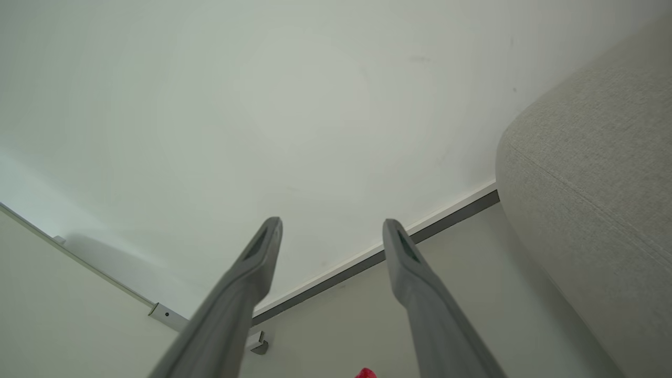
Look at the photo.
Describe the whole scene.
The view is tilted, with a large white wall-like surface filling most of it and a dark grey strip running along its lower edge. A rounded, grey fabric-covered object is on the right, and a pale panel with a metal fitting is at the lower left. Two grey gripper fingers reach in from the bottom, with a small red thing between them.
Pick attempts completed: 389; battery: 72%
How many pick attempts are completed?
389 pick attempts
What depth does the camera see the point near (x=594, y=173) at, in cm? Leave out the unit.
22.8
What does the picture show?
A gripper's two grey fingers point towards a plain white surface, with a rounded grey fabric-covered object on the right and a bit of something red at the bottom.
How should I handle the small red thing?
Open the jaws, approach it slowly from above and close them gently, since only a part of it is in view.
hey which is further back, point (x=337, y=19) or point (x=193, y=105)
point (x=193, y=105)
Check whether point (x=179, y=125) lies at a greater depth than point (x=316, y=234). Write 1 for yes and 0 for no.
0
